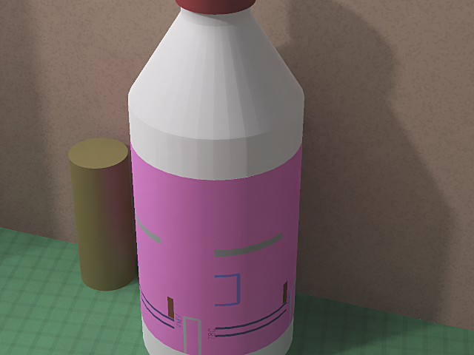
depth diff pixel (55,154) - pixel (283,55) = 70 mm
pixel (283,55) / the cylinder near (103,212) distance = 113 mm
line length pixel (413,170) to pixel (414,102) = 33 mm
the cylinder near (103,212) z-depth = 443 mm
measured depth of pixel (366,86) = 398 mm
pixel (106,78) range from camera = 439 mm
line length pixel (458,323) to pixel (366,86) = 125 mm
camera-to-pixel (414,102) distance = 395 mm
